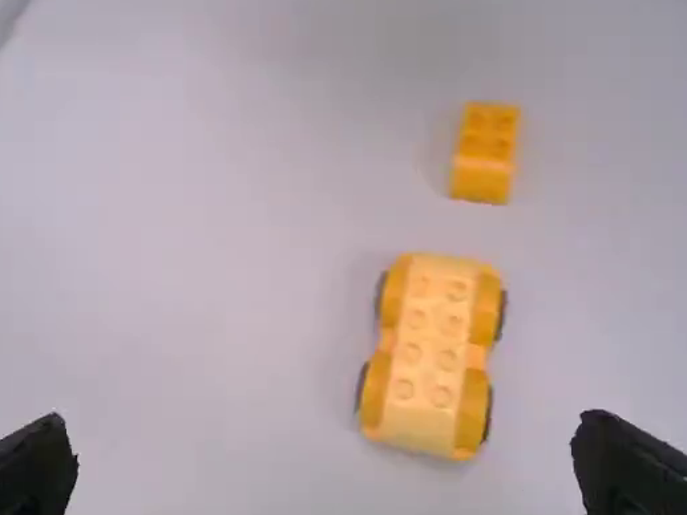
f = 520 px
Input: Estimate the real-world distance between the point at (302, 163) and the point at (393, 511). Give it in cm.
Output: Around 20.2 cm.
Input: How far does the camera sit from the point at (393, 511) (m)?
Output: Approximately 0.245 m.
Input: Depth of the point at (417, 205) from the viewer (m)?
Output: Around 0.302 m.
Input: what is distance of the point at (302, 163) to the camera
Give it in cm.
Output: That's 32.5 cm.
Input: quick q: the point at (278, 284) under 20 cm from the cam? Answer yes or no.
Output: no
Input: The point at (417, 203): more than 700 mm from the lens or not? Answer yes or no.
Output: no
